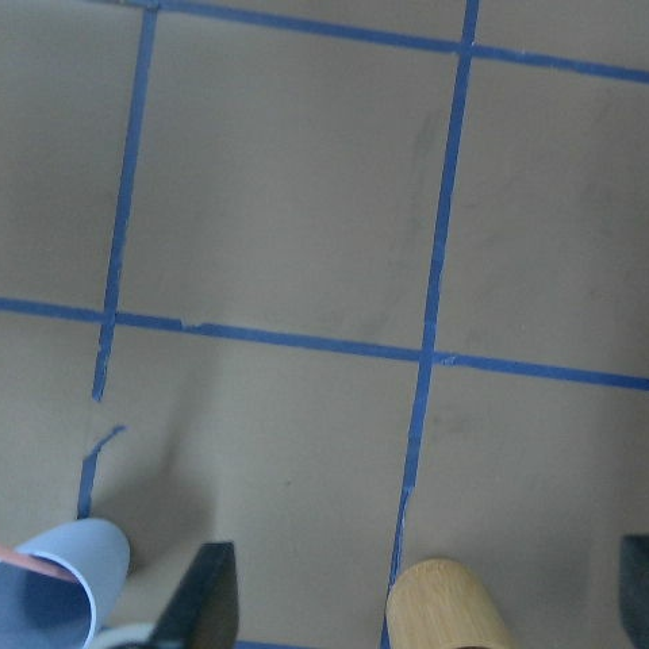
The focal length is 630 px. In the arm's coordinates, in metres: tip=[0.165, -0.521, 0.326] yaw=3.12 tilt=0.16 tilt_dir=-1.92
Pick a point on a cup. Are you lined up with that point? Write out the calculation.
Cup: at (15, 607)
Spot straight below the gripper: (373, 417)
Error right in the picture ≈ -0.246 m
Error up in the picture ≈ -0.114 m
Picture right, in the arm's axes = (cos(yaw), sin(yaw)) = (cos(3.12), sin(3.12)) = (-1.000, 0.022)
Picture up, in the arm's axes = (-sin(yaw), cos(yaw)) = (-0.022, -1.000)
Move = error right × picture right + error up × picture up = -0.246 × (-1.000, 0.022) + (-0.114) × (-0.022, -1.000) = (0.249, 0.109) m
Target = tip + move = (0.165, -0.521) + (0.249, 0.109) = (0.414, -0.412) m
Distance to move = √(0.249² + 0.109²) = 0.272 m
Lined up (within 0.02 m)? 0.272 ≥ 0.02, so no
